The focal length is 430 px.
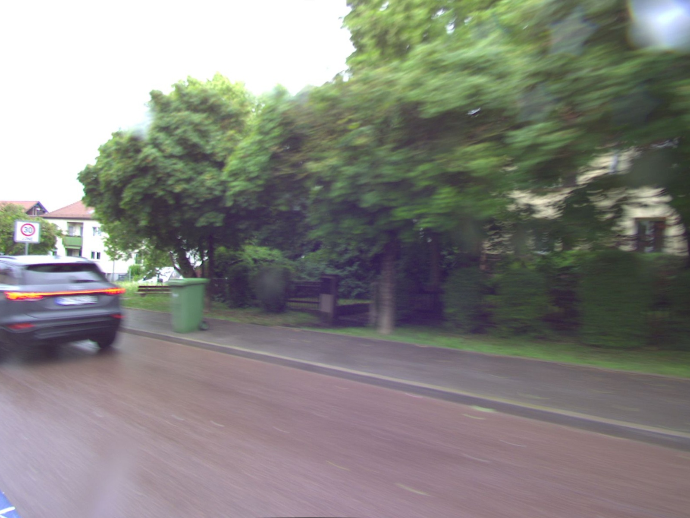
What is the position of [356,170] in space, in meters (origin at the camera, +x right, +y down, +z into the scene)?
(0.20, -1.54, 7.76)

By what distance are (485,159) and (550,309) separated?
4042mm

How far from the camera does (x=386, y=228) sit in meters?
8.30

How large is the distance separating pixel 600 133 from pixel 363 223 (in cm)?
403

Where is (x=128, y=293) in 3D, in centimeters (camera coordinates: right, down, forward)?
(-318, 49, 609)

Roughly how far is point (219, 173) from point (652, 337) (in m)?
8.88

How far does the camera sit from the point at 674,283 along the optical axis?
7681 mm

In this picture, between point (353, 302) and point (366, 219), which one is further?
point (353, 302)

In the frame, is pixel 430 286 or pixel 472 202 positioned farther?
pixel 430 286

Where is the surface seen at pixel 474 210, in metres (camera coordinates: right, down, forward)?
(1.95, -0.71, 6.70)

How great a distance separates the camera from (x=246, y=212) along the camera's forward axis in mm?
10281

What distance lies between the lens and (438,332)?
9721mm

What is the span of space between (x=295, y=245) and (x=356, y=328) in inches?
117

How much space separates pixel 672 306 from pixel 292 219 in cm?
794

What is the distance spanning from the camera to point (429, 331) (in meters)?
9.61

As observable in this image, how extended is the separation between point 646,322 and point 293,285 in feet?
30.1

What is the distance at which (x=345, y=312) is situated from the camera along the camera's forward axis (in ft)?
47.9

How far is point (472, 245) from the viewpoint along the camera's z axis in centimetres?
1231

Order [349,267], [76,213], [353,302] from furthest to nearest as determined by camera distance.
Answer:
[76,213] → [349,267] → [353,302]

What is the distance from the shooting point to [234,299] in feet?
49.7

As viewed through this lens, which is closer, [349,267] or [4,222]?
[349,267]

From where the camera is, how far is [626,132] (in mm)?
5304

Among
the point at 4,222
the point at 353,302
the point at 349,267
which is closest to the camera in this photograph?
the point at 353,302
